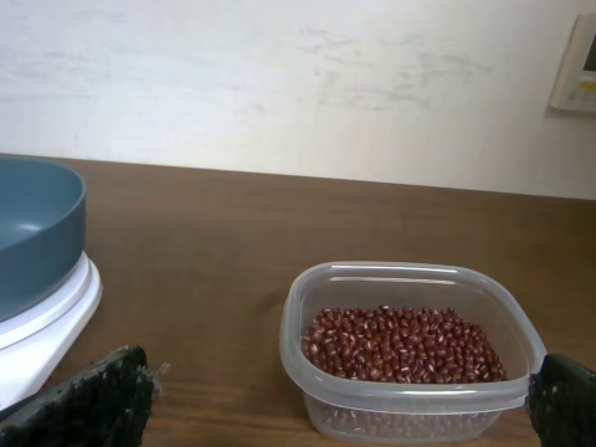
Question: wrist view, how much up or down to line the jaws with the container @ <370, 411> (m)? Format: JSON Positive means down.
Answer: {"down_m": 0.123}

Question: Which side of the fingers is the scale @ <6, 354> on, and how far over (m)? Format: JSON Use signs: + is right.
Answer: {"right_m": -0.224}

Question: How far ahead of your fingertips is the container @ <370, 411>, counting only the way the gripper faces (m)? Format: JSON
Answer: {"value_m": 0.094}

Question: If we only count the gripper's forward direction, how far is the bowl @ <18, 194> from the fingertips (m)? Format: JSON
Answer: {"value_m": 0.247}

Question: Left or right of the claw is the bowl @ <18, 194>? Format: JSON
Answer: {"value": "left"}

